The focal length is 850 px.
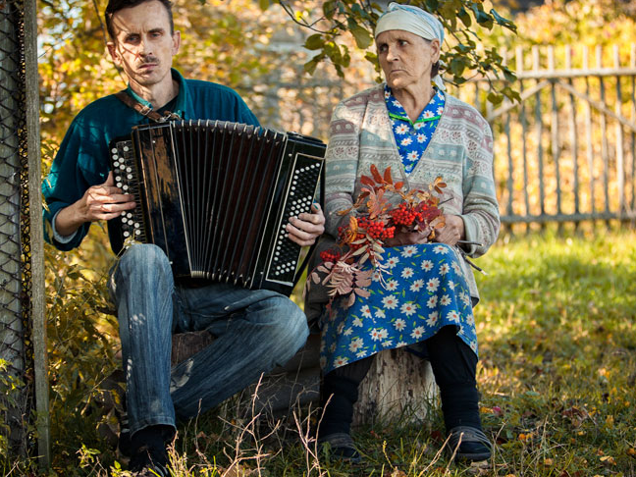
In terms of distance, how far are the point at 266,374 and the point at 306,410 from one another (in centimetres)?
23

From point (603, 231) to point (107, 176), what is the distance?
5710 mm

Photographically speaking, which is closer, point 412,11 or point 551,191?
point 412,11

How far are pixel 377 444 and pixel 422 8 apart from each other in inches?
75.6

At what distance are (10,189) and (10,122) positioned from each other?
250 millimetres

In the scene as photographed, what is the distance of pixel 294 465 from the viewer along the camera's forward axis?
3279 mm

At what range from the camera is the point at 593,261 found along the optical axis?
676cm

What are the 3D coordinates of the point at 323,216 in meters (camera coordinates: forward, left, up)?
(3.47, -0.02, 0.09)

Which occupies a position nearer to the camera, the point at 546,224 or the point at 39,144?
the point at 39,144

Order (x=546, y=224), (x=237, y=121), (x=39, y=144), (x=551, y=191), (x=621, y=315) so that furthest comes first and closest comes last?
(x=551, y=191)
(x=546, y=224)
(x=621, y=315)
(x=237, y=121)
(x=39, y=144)

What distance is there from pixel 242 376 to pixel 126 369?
46cm

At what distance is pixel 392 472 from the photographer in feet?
10.4

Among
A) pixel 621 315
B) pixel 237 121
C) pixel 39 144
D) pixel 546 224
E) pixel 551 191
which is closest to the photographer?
pixel 39 144

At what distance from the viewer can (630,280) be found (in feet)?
20.2

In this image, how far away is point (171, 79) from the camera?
3.69m

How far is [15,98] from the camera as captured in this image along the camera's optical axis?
317 centimetres

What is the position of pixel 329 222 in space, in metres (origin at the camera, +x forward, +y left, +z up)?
(3.56, -0.05, 0.07)

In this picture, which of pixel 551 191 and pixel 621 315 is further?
pixel 551 191

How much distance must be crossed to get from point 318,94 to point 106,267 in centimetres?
384

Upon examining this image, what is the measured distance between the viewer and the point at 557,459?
328 centimetres

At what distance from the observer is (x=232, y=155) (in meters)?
3.34

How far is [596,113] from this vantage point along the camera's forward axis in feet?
30.4

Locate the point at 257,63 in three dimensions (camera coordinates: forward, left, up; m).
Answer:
(5.50, 0.39, 1.13)
